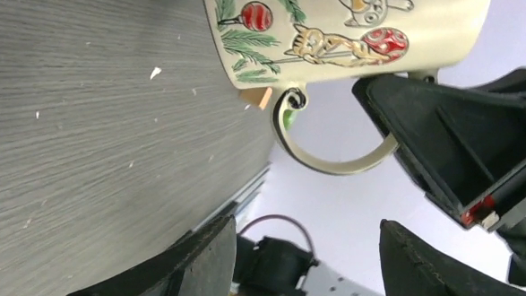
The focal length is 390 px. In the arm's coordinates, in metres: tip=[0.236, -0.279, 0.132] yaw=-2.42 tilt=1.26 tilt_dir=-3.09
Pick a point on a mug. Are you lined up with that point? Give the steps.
Mug: at (316, 21)
Spot straight below the gripper: (30, 111)
Offset right in the image ≈ 0.073 m
Offset up in the image ≈ 0.005 m
Image right, in the arm's axes = (cos(yaw), sin(yaw)) = (cos(-2.42), sin(-2.42)) = (-0.751, -0.661)
Image up, in the arm's axes = (-sin(yaw), cos(yaw)) = (0.661, -0.751)
Move = offset right × image right + offset up × image up = 0.073 × (-0.751, -0.661) + 0.005 × (0.661, -0.751) = (-0.052, -0.052) m
Goal = tip + move = (0.236, -0.279) + (-0.052, -0.052) = (0.184, -0.331) m
Length of the move = √((-0.052)² + (-0.052)²) = 0.074 m
Lined up (within 0.02 m)? 0.074 ≥ 0.02, so no
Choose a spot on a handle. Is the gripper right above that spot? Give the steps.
Handle: at (292, 100)
Spot straight below the gripper: (30, 111)
Offset right in the image ≈ 0.052 m
Offset up in the image ≈ -0.041 m, ignoring height (the point only appears above the landing spot because of the viewpoint)
Image right, in the arm's axes = (cos(yaw), sin(yaw)) = (cos(-2.42), sin(-2.42)) = (-0.751, -0.661)
Image up, in the arm's axes = (-sin(yaw), cos(yaw)) = (0.661, -0.751)
Move = offset right × image right + offset up × image up = 0.052 × (-0.751, -0.661) + (-0.041) × (0.661, -0.751) = (-0.066, -0.004) m
Goal = tip + move = (0.236, -0.279) + (-0.066, -0.004) = (0.170, -0.283) m
Length of the move = √((-0.066)² + (-0.004)²) = 0.066 m
Lined up (within 0.02 m)? 0.066 ≥ 0.02, so no
